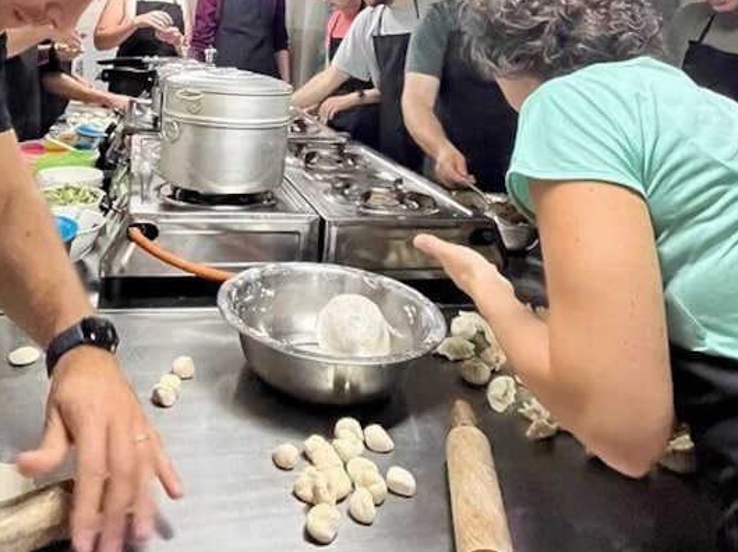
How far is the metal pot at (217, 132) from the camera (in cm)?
112.8
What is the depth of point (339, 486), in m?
0.65
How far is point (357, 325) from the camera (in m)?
0.85
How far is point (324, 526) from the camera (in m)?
0.60
